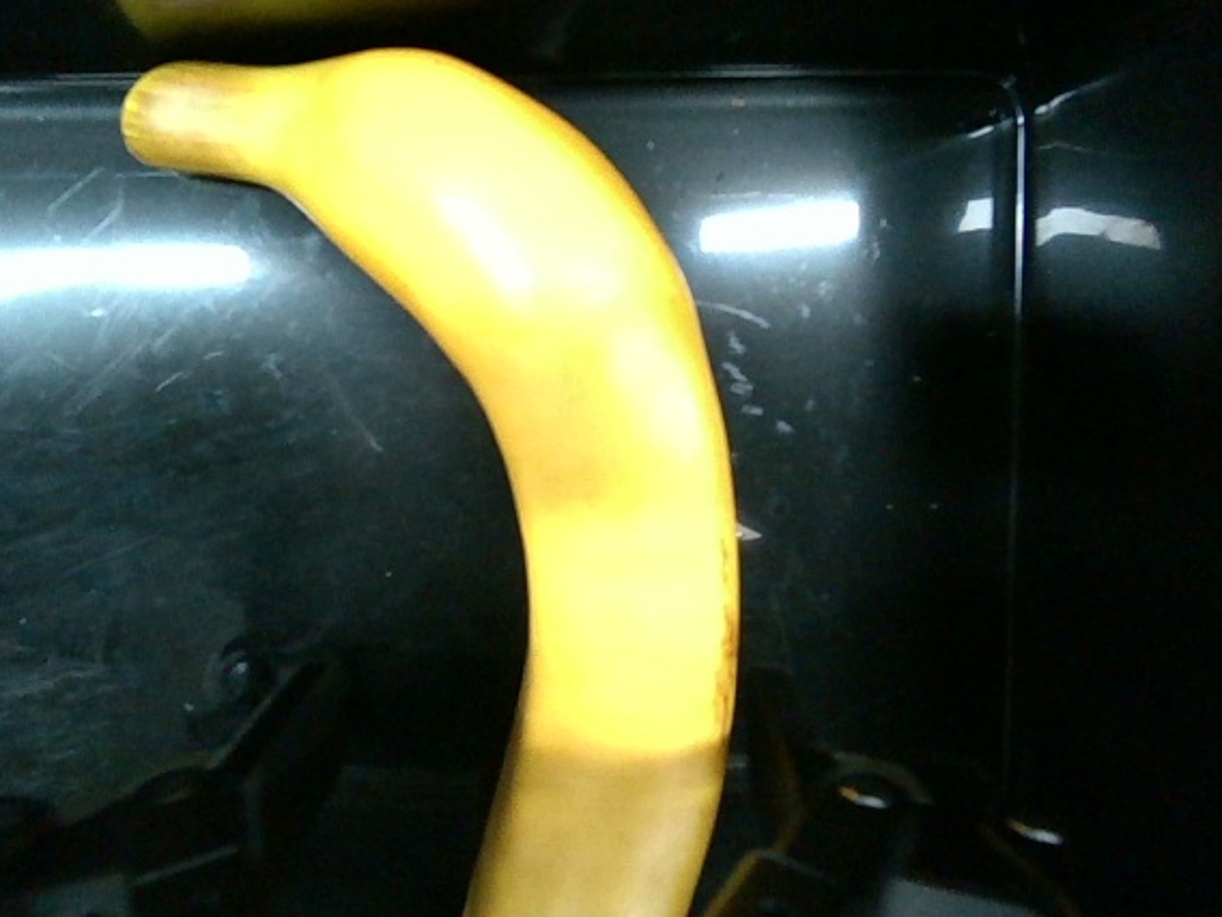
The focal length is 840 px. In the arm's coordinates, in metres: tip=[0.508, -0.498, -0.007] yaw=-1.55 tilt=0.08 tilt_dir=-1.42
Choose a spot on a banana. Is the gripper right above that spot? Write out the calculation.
Banana: at (592, 513)
Where the gripper would land: (544, 729)
Gap right in the image ≈ 0.007 m
Gap up in the image ≈ 0.052 m
Image right, in the arm's axes = (cos(yaw), sin(yaw)) = (cos(-1.55), sin(-1.55)) = (0.021, -1.000)
Image up, in the arm's axes = (-sin(yaw), cos(yaw)) = (1.000, 0.021)
Move = gap right · image right + gap up · image up = 0.007 · (0.021, -1.000) + 0.052 · (1.000, 0.021) = (0.052, -0.006) m
Goal = tip + move = (0.508, -0.498) + (0.052, -0.006) = (0.560, -0.504) m
Distance to move = √(0.052² + (-0.006)²) = 0.052 m
Lined up (within 0.02 m)? 0.052 ≥ 0.02, so no
